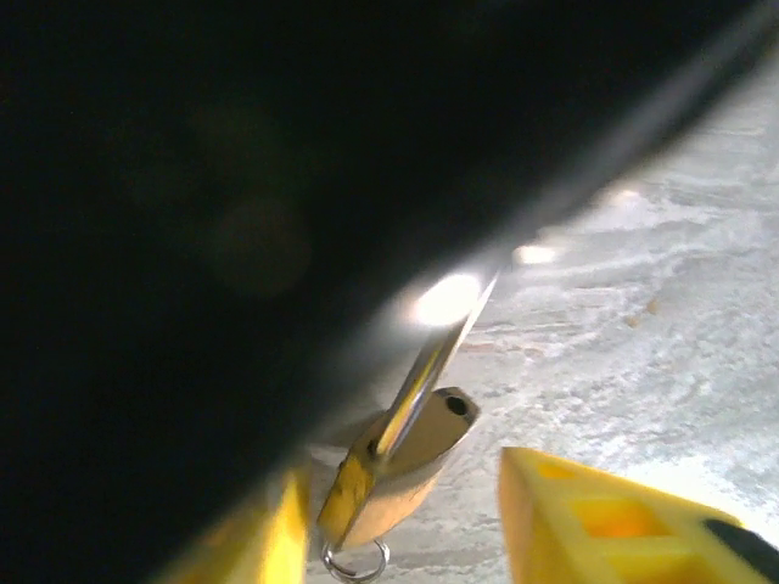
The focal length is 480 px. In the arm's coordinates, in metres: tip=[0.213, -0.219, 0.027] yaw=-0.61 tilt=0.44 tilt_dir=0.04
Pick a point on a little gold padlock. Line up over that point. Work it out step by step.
Little gold padlock: pixel (408, 469)
Spot straight below the gripper: (402, 472)
Error right in the image ~ 0.000 m
Error up in the image ~ 0.001 m
Image right, in the arm's axes = (cos(yaw), sin(yaw)) = (cos(-0.61), sin(-0.61)) = (0.820, -0.573)
Image up, in the arm's axes = (-sin(yaw), cos(yaw)) = (0.573, 0.820)
Move = error right * image right + error up * image up = 0.000 * (0.820, -0.573) + 0.001 * (0.573, 0.820) = (0.001, 0.001) m
Target = tip + move = (0.213, -0.219) + (0.001, 0.001) = (0.214, -0.218) m
Distance to move = sqrt(0.001**2 + 0.001**2) = 0.001 m
Lined up already (within 0.02 m)? 0.001 < 0.02, so yes
